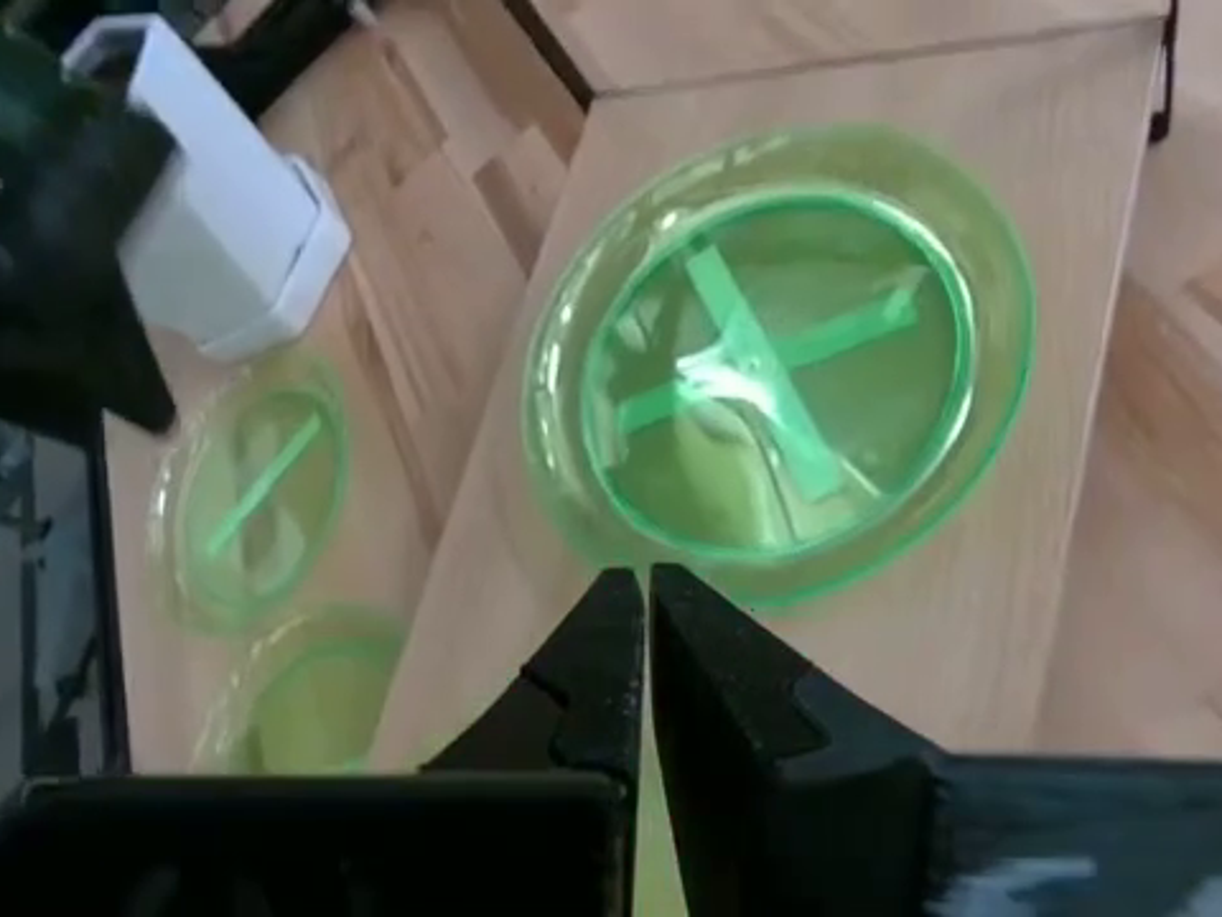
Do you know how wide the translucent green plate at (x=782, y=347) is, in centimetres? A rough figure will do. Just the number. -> 16
